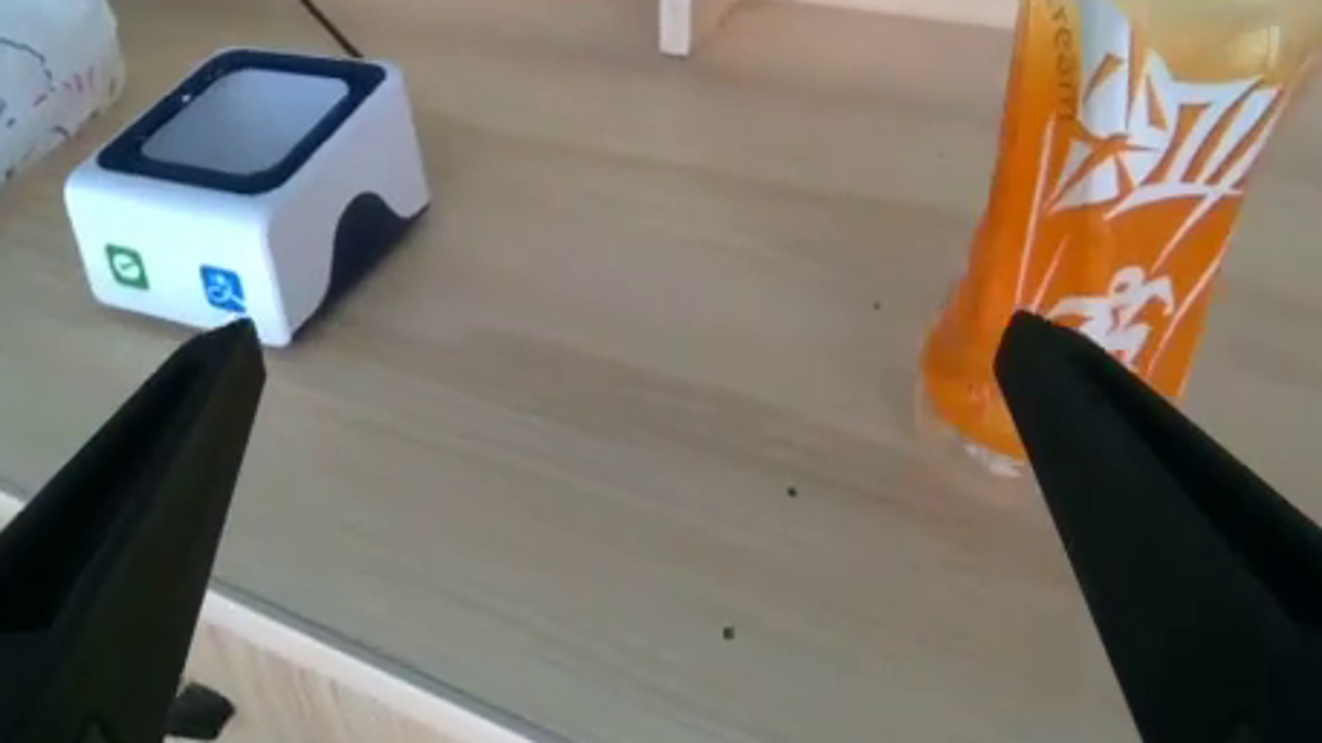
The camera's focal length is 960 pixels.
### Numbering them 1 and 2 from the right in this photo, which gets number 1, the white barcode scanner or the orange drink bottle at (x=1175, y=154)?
the orange drink bottle

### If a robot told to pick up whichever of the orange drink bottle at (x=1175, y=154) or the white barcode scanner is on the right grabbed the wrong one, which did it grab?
the white barcode scanner

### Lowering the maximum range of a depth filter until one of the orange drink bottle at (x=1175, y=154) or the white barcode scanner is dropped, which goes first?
the white barcode scanner

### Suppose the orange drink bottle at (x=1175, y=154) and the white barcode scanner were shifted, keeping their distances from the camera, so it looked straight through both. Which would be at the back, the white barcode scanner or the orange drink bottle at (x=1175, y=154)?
the white barcode scanner

